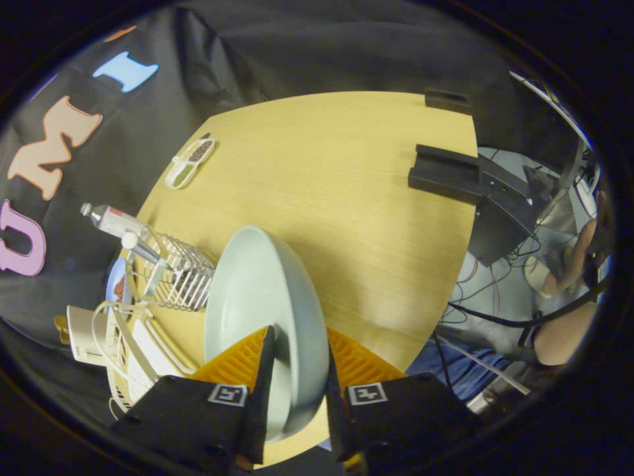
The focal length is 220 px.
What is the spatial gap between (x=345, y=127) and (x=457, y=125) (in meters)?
0.194

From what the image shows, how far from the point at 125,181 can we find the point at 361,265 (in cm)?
88.1

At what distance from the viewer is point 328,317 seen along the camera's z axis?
205 mm

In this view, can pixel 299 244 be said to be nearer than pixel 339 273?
No

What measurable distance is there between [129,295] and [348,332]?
1.583ft

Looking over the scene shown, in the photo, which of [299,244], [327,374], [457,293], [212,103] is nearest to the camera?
[327,374]

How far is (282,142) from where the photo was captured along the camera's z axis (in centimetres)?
35.2

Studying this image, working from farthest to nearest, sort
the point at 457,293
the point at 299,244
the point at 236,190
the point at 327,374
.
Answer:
1. the point at 457,293
2. the point at 236,190
3. the point at 299,244
4. the point at 327,374

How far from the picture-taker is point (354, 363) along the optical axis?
0.292 ft

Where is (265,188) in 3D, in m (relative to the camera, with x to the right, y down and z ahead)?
(-0.077, -0.087, 0.318)

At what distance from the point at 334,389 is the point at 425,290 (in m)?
0.150

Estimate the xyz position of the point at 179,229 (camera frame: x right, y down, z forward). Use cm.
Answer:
(-26.8, -2.2, 36.6)

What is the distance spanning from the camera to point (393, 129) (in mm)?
282

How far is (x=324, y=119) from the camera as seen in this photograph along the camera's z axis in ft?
1.120

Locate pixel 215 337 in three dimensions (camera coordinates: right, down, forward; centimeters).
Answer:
(-11.5, 13.1, 20.4)

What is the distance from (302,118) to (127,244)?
0.392m

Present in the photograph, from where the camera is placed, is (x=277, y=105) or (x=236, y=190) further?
(x=277, y=105)

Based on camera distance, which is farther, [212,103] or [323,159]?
[212,103]

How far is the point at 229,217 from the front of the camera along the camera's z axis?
322mm

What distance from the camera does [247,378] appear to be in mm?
75

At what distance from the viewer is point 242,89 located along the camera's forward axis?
0.699m

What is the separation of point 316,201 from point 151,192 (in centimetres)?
60.1

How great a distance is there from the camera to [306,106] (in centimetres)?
38.4
